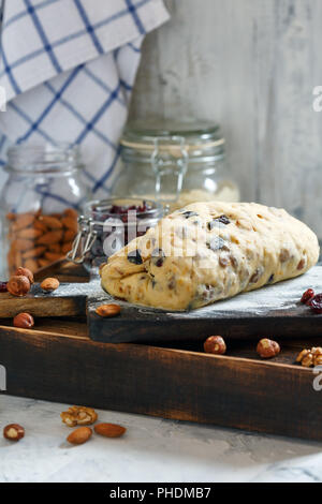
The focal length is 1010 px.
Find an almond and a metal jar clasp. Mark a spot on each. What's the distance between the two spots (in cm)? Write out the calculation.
Almond: pixel (110, 430), depth ≈ 75.3 cm
Metal jar clasp: pixel (83, 240), depth ≈ 91.9 cm
Offset in the image plane ≈ 14.6 cm
Depth offset = 91.9 - 75.3 = 16.6 cm
Distance = sqrt(offset in the image plane^2 + depth offset^2) = sqrt(14.6^2 + 16.6^2) = 22.1 cm
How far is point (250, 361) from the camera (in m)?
0.741
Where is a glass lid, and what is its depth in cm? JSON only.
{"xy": [173, 135], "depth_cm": 100.5}
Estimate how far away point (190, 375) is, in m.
0.755
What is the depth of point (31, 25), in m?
0.987
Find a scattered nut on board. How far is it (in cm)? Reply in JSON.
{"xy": [78, 416], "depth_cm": 76.7}
